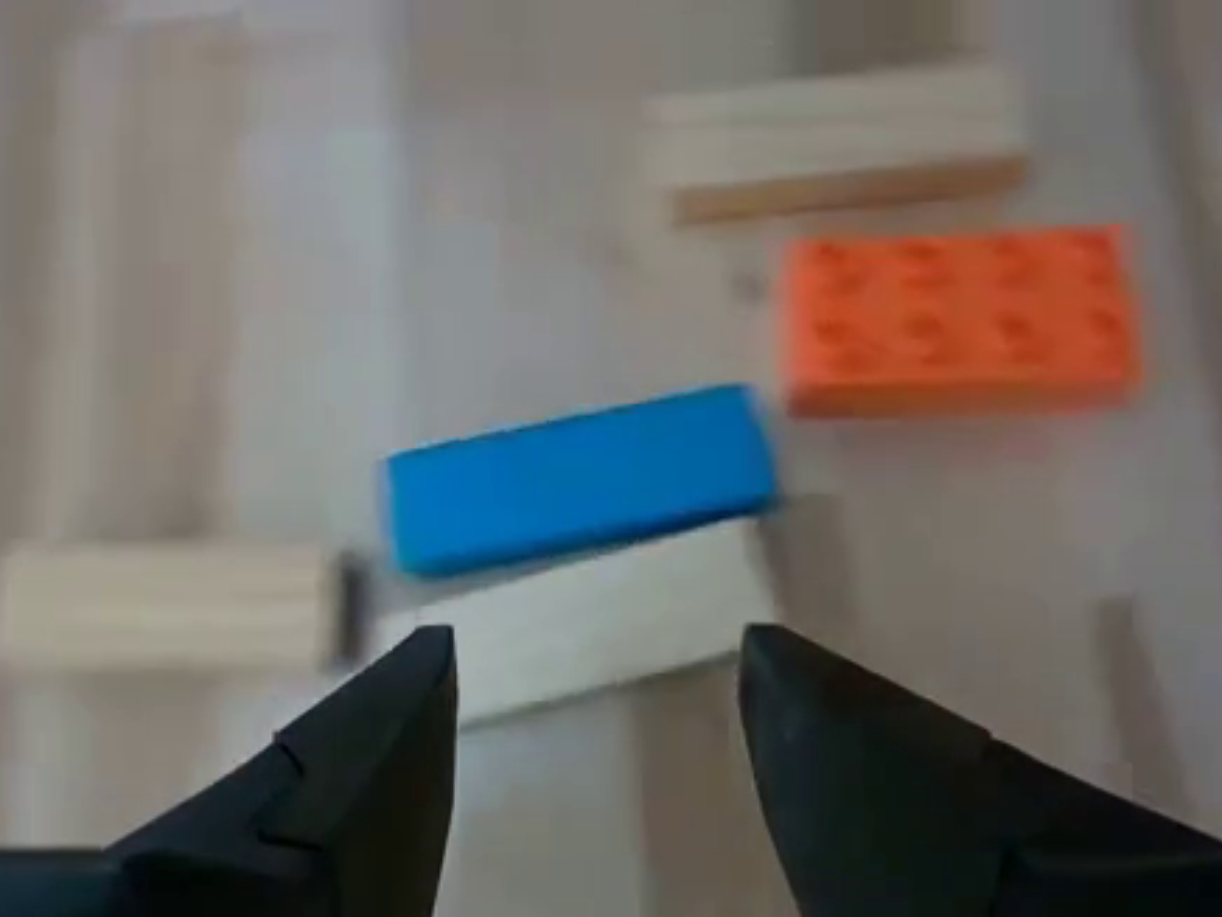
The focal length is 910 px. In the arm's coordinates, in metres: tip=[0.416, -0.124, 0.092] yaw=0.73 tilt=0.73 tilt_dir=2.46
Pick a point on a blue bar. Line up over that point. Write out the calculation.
Blue bar: at (584, 480)
Where the gripper would land: (621, 746)
Offset right in the picture ≈ -0.004 m
Offset up in the picture ≈ 0.049 m
Picture right, in the arm's axes = (cos(yaw), sin(yaw)) = (cos(0.73), sin(0.73)) = (0.745, 0.667)
Picture up, in the arm's axes = (-sin(yaw), cos(yaw)) = (-0.667, 0.745)
Move = offset right × picture right + offset up × picture up = -0.004 × (0.745, 0.667) + 0.049 × (-0.667, 0.745) = (-0.036, 0.034) m
Target = tip + move = (0.416, -0.124) + (-0.036, 0.034) = (0.380, -0.090) m
Length of the move = √((-0.036)² + 0.034²) = 0.050 m
Lined up before the move (within 0.02 m)? 0.050 ≥ 0.02, so no
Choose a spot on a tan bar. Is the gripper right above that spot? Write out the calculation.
Tan bar: at (587, 623)
Where the gripper would land: (621, 746)
Offset right in the picture ≈ -0.005 m
Offset up in the picture ≈ 0.022 m
Picture right, in the arm's axes = (cos(yaw), sin(yaw)) = (cos(0.73), sin(0.73)) = (0.745, 0.667)
Picture up, in the arm's axes = (-sin(yaw), cos(yaw)) = (-0.667, 0.745)
Move = offset right × picture right + offset up × picture up = -0.005 × (0.745, 0.667) + 0.022 × (-0.667, 0.745) = (-0.018, 0.013) m
Target = tip + move = (0.416, -0.124) + (-0.018, 0.013) = (0.398, -0.111) m
Length of the move = √((-0.018)² + 0.013²) = 0.022 m
Lined up (within 0.02 m)? 0.022 ≥ 0.02, so no
